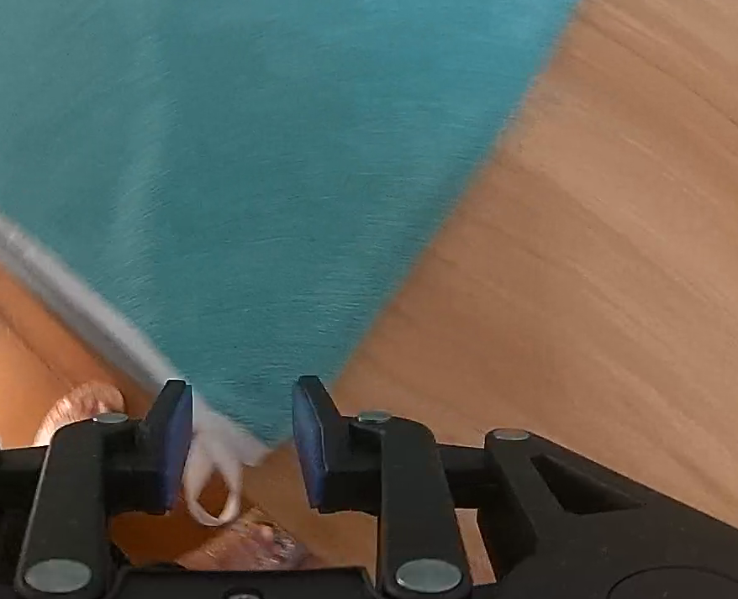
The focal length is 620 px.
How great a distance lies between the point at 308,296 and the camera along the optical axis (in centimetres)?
19.5

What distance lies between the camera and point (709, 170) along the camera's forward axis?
219mm

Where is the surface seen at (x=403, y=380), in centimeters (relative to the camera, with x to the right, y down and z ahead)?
(1.1, 2.4, 18.9)

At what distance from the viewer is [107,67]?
220 millimetres

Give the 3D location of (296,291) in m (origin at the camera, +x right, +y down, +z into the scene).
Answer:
(-0.023, -0.002, 0.195)

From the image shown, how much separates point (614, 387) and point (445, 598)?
0.151m

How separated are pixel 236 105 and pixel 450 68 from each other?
83mm

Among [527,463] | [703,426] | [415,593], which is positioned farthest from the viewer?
[703,426]

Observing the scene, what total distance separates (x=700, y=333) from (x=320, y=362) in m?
0.132

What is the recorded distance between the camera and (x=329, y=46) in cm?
22.7

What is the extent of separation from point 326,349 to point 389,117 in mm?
87

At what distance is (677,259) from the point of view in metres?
0.206

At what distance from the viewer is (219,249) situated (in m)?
0.198

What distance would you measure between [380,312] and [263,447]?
54 millimetres

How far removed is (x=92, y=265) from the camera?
0.633 feet

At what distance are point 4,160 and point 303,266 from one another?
12.3 centimetres

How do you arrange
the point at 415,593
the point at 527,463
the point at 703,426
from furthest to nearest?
the point at 703,426, the point at 527,463, the point at 415,593

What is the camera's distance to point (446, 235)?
0.671ft

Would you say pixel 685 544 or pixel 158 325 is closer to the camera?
pixel 685 544

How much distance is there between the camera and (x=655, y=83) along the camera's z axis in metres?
0.231

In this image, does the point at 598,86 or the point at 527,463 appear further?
the point at 598,86

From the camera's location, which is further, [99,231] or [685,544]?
[99,231]

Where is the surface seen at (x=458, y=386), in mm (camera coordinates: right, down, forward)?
(28, 27, 189)
